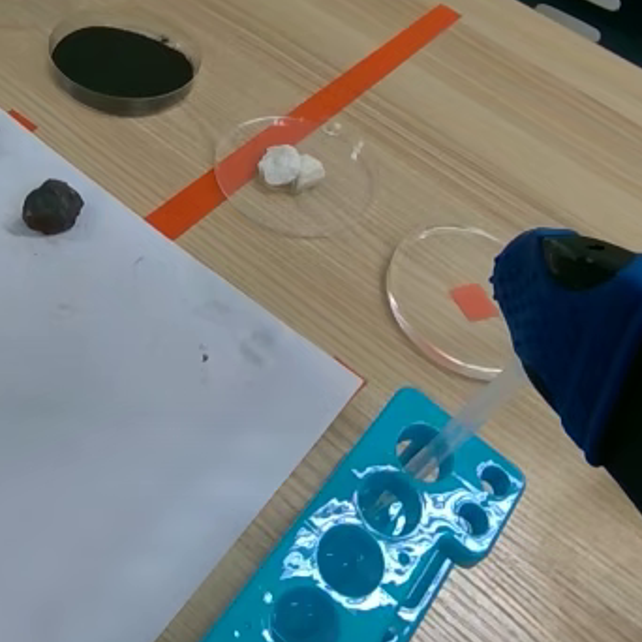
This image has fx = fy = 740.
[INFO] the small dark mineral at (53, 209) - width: 1 inch
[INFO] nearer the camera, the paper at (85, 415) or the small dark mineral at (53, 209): the paper
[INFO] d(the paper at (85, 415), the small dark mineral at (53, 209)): 4 inches
